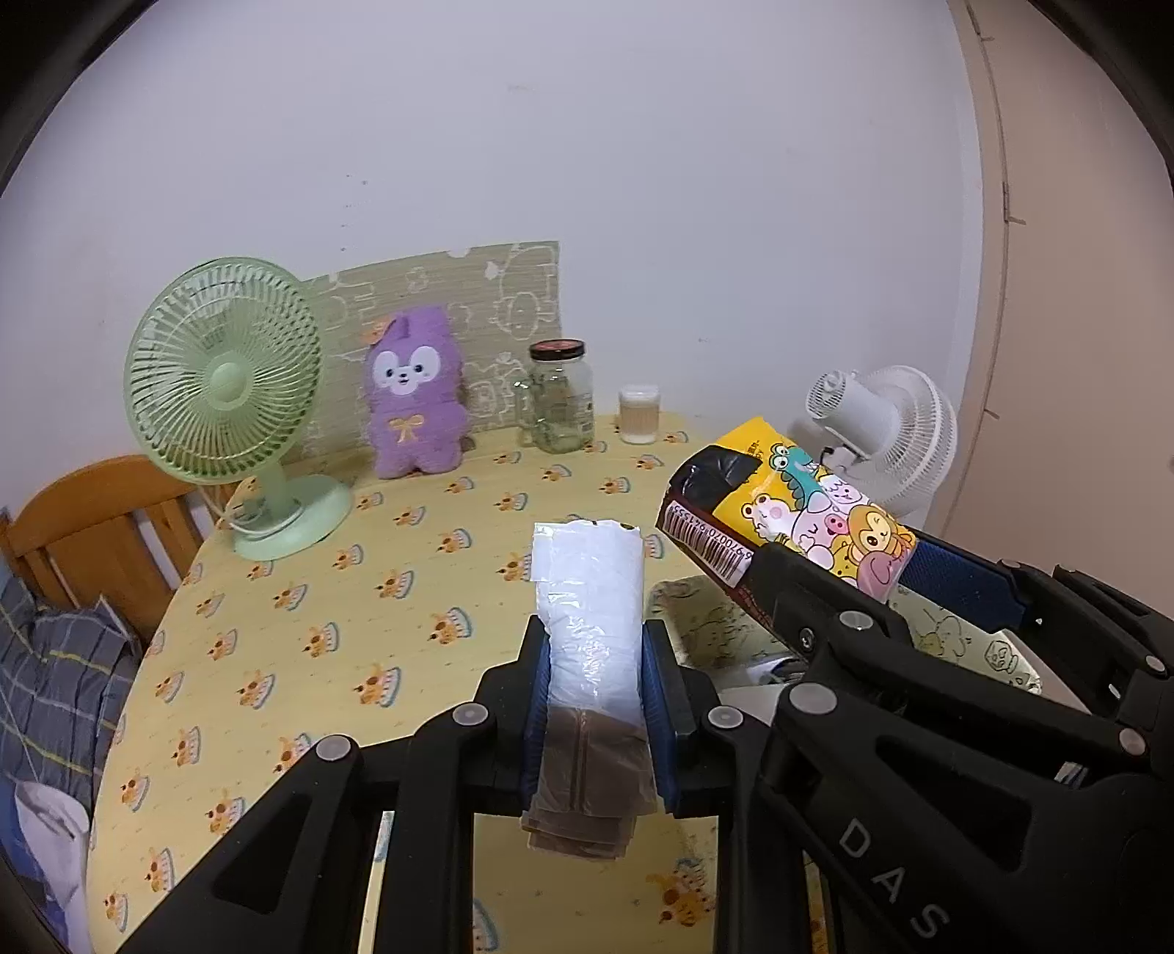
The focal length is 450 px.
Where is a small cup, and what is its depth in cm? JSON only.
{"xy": [637, 398], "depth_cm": 58.5}
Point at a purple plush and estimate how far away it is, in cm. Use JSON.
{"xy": [413, 365], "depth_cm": 51.7}
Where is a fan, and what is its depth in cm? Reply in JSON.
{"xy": [894, 422], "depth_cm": 62.7}
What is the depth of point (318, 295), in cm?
49.1
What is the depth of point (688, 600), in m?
0.23
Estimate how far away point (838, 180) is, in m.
0.56
